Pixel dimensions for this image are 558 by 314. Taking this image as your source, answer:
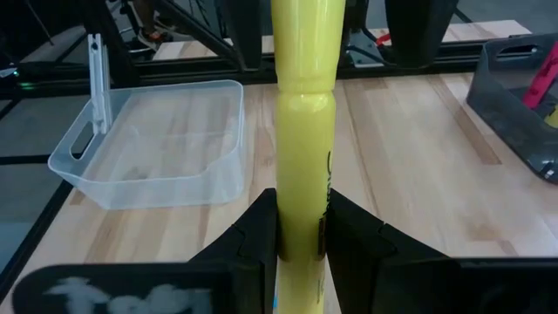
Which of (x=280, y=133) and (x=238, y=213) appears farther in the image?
(x=238, y=213)

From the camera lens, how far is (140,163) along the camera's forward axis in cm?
38.3

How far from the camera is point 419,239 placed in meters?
0.283

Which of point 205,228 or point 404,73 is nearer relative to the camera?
point 205,228

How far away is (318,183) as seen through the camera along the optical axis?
8.2 cm

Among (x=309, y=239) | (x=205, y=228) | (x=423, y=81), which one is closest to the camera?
(x=309, y=239)

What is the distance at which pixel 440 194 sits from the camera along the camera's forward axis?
12.48 inches

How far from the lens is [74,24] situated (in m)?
2.959

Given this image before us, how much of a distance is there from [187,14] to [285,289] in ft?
1.415

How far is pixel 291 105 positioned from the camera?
0.073 m

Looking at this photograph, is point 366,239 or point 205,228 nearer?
point 366,239

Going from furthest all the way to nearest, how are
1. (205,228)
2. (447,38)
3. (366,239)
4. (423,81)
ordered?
(447,38) → (423,81) → (205,228) → (366,239)

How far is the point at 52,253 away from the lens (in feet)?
0.985

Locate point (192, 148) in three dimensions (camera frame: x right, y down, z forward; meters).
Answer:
(-0.119, -0.008, 0.396)

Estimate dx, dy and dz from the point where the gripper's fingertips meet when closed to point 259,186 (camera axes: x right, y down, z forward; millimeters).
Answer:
(-32, 20, 234)

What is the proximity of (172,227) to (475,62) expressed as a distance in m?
0.528

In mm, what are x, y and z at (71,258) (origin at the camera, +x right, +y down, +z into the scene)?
(-217, 110, 295)

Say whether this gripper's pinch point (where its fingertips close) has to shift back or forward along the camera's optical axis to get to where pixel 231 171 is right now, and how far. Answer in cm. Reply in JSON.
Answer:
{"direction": "forward", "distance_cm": 18.7}

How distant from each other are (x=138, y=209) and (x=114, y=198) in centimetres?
2.9

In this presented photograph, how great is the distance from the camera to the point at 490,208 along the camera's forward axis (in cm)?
30.0

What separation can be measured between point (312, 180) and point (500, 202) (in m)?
0.324

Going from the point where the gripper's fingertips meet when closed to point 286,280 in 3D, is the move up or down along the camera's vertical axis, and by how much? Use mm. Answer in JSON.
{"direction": "down", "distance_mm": 25}

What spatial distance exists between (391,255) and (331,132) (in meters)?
0.035

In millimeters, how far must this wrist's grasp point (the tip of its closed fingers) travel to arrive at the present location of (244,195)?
234

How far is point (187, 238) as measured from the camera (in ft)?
0.991

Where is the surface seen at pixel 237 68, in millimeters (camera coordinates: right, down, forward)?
(-67, -144, 477)

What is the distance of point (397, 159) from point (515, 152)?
0.145 metres
